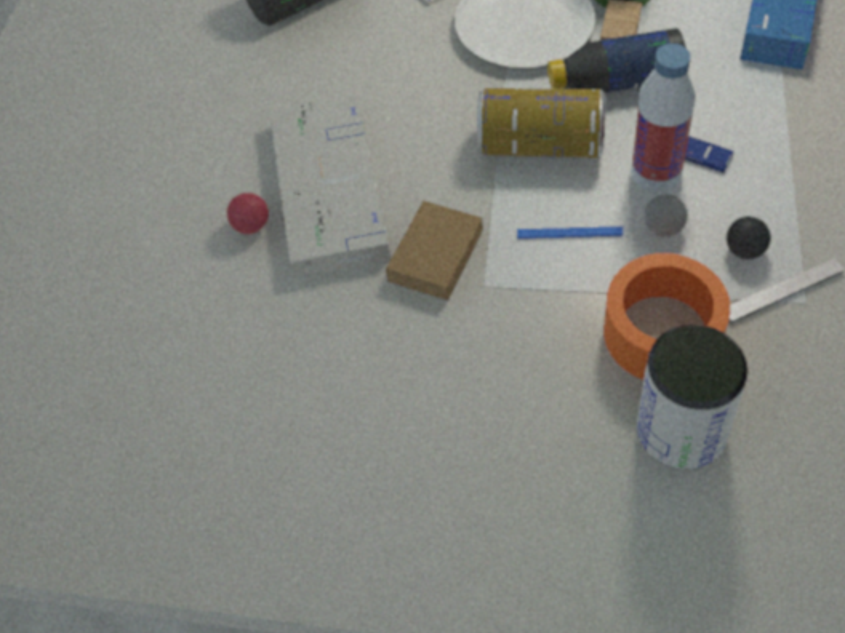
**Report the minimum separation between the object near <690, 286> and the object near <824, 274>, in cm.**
about 0.6 cm

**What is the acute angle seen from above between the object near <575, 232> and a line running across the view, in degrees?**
about 1 degree

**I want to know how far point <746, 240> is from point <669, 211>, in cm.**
about 7.2 cm

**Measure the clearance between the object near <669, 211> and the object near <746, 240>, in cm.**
about 3.7 cm

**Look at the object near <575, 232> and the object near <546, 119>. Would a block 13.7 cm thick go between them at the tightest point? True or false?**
false

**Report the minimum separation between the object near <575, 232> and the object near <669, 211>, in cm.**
about 2.1 cm

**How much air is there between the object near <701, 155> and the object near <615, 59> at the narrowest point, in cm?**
about 6.1 cm

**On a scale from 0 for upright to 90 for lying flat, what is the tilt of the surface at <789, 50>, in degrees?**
about 0 degrees

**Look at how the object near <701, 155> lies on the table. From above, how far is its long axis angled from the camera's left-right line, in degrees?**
about 29 degrees

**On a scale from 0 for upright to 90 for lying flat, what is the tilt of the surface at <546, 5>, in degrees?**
about 89 degrees

